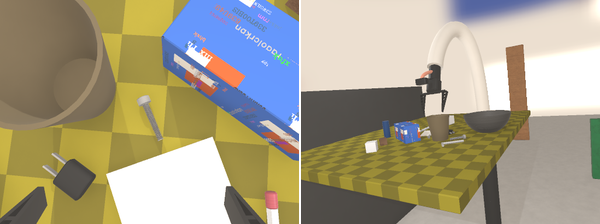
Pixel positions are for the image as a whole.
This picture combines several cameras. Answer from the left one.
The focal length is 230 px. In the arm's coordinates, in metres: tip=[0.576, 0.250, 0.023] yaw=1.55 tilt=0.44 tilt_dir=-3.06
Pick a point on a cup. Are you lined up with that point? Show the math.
Cup: pixel (41, 58)
Where the gripper would land: (149, 171)
Gap right in the picture ≈ -0.085 m
Gap up in the picture ≈ 0.090 m
Picture right, in the arm's axes = (cos(yaw), sin(yaw)) = (cos(1.55), sin(1.55)) = (0.021, 1.000)
Picture up, in the arm's axes = (-sin(yaw), cos(yaw)) = (-1.000, 0.021)
Move = gap right × picture right + gap up × picture up = -0.085 × (0.021, 1.000) + 0.090 × (-1.000, 0.021) = (-0.092, -0.083) m
Goal = tip + move = (0.576, 0.250) + (-0.092, -0.083) = (0.484, 0.167) m
Length of the move = √((-0.092)² + (-0.083)²) = 0.124 m
Lined up (within 0.02 m)? 0.124 ≥ 0.02, so no
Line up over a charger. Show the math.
Charger: pixel (71, 177)
Where the gripper would land: (149, 171)
Gap right in the picture ≈ -0.062 m
Gap up in the picture ≈ -0.004 m
Picture right, in the arm's axes = (cos(yaw), sin(yaw)) = (cos(1.55), sin(1.55)) = (0.021, 1.000)
Picture up, in the arm's axes = (-sin(yaw), cos(yaw)) = (-1.000, 0.021)
Move = gap right × picture right + gap up × picture up = -0.062 × (0.021, 1.000) + (-0.004) × (-1.000, 0.021) = (0.003, -0.062) m
Goal = tip + move = (0.576, 0.250) + (0.003, -0.062) = (0.579, 0.188) m
Length of the move = √(0.003² + (-0.062)²) = 0.062 m
Lined up before moving (within 0.02 m)? 0.062 ≥ 0.02, so no
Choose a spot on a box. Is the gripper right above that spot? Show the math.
Box: pixel (256, 68)
Where the gripper would land: (149, 171)
Gap right in the picture ≈ 0.071 m
Gap up in the picture ≈ 0.070 m
Picture right, in the arm's axes = (cos(yaw), sin(yaw)) = (cos(1.55), sin(1.55)) = (0.021, 1.000)
Picture up, in the arm's axes = (-sin(yaw), cos(yaw)) = (-1.000, 0.021)
Move = gap right × picture right + gap up × picture up = 0.071 × (0.021, 1.000) + 0.070 × (-1.000, 0.021) = (-0.069, 0.072) m
Goal = tip + move = (0.576, 0.250) + (-0.069, 0.072) = (0.507, 0.322) m
Length of the move = √((-0.069)² + 0.072²) = 0.100 m
Lined up (within 0.02 m)? 0.100 ≥ 0.02, so no
